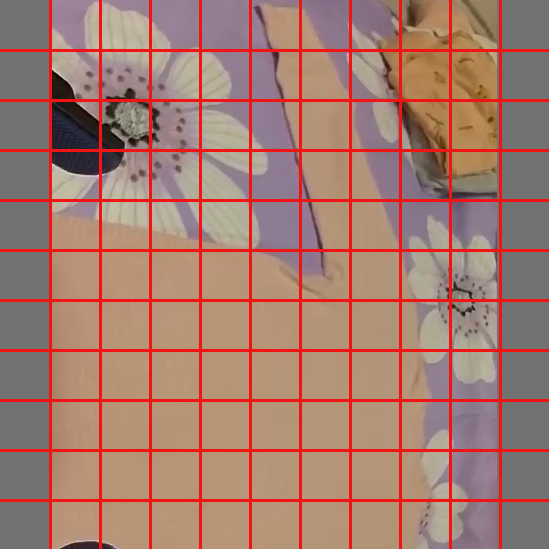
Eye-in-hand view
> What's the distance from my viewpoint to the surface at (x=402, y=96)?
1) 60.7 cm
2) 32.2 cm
1
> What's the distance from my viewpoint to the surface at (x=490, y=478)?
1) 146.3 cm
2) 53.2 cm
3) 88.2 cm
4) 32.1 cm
2
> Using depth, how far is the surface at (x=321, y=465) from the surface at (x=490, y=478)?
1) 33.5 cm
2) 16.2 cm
1
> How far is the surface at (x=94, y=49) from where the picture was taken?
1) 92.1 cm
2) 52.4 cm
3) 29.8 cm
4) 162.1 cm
3
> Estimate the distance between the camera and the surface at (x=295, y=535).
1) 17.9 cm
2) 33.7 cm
2
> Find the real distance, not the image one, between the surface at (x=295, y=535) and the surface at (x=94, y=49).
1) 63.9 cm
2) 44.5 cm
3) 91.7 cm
2
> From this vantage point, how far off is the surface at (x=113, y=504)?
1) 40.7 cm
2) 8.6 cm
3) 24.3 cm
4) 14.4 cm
3
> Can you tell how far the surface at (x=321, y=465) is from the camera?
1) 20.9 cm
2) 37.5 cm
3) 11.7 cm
2
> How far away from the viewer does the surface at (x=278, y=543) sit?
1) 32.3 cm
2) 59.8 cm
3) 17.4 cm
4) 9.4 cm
1
